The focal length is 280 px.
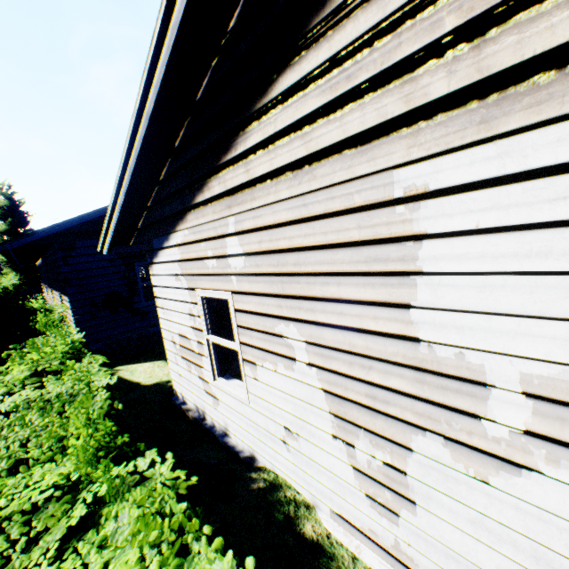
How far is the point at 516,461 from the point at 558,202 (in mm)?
1487

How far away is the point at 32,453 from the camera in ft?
7.48

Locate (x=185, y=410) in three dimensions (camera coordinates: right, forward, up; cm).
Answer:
(-199, 571, -253)

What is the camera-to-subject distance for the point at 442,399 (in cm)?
195

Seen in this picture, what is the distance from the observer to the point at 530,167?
140 cm

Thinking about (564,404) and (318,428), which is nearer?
(564,404)

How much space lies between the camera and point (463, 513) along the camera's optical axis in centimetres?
200

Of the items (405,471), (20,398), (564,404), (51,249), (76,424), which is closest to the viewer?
(564,404)

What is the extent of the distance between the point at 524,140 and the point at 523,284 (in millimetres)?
716

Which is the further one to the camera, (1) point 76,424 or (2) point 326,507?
(2) point 326,507

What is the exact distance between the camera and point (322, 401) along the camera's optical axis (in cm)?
284

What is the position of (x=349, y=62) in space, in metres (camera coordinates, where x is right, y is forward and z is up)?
(0.45, 1.96, 1.53)

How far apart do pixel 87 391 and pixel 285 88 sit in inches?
134

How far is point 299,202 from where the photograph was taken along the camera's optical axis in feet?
8.36

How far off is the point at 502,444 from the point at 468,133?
6.00ft

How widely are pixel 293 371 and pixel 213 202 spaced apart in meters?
2.28

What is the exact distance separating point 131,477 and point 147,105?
3662mm

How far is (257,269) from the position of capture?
3.21 m

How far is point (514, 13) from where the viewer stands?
134 centimetres

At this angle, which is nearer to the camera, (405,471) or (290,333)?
(405,471)

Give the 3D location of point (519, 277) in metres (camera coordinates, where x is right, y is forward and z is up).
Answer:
(1.25, 1.51, 0.04)

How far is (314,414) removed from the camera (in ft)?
9.76

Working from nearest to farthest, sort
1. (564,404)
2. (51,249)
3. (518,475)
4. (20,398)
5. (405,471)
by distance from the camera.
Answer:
(564,404) < (518,475) < (405,471) < (20,398) < (51,249)
